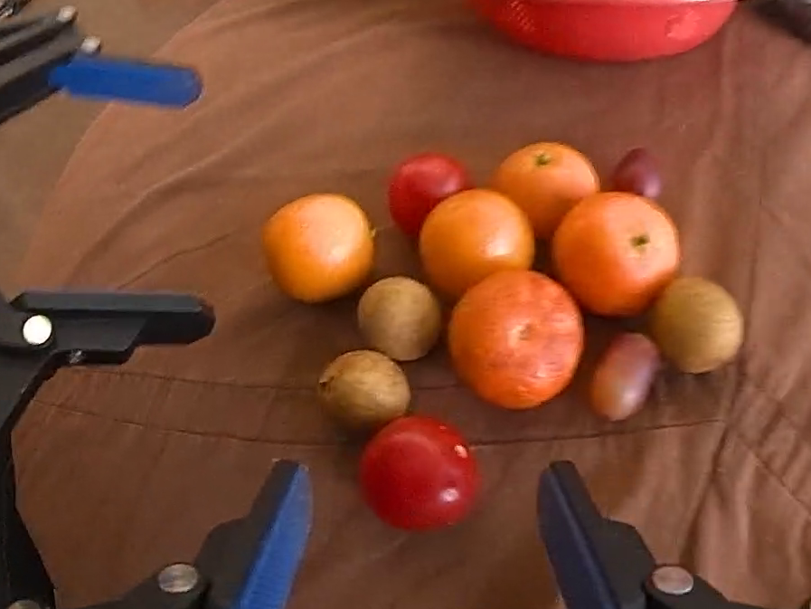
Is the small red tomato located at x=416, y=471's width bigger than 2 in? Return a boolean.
false
